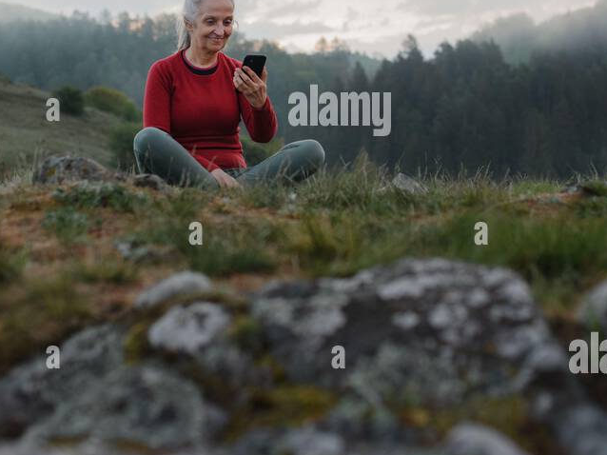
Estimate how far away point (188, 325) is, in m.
2.982
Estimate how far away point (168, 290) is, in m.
3.322
